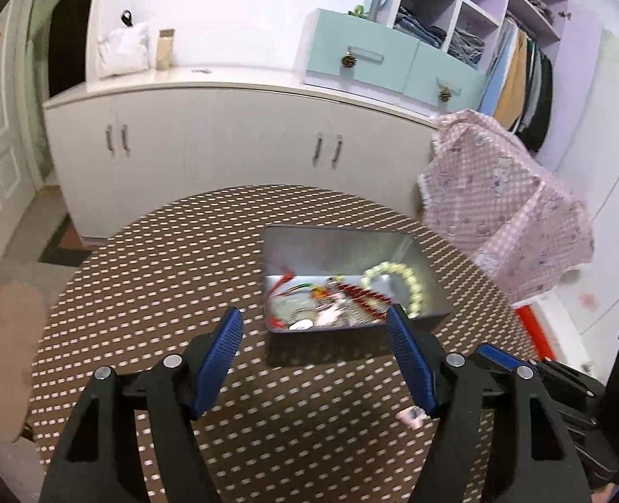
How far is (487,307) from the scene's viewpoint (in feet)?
0.910

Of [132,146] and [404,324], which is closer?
[404,324]

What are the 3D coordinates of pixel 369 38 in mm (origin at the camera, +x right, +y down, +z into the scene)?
(196, -699, 629)

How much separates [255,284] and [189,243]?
88 millimetres

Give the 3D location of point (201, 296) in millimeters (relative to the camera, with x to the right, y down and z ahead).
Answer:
(-97, 41, 219)

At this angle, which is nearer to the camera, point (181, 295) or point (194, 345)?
point (194, 345)

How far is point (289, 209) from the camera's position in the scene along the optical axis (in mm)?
331

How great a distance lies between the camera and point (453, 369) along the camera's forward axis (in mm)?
67

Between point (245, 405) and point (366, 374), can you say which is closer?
point (245, 405)

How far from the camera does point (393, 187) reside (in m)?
0.966

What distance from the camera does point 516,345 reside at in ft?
0.778

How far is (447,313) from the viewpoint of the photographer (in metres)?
0.174

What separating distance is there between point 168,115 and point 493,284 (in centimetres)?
92.3

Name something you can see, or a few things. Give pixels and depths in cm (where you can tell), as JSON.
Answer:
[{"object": "pale green bead bracelet", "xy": [397, 277]}, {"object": "pink checked cloth", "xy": [510, 218], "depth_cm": 57.8}, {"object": "brown dotted round table", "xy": [165, 277], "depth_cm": 22.2}, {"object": "open metal tin", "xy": [334, 241], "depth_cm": 22.6}, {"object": "dark red bead bracelet", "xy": [362, 293]}]

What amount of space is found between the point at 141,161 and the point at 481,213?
3.788 ft

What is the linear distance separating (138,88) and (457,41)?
3.849ft

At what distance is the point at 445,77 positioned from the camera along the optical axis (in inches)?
28.64

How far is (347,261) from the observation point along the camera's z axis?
0.250 m
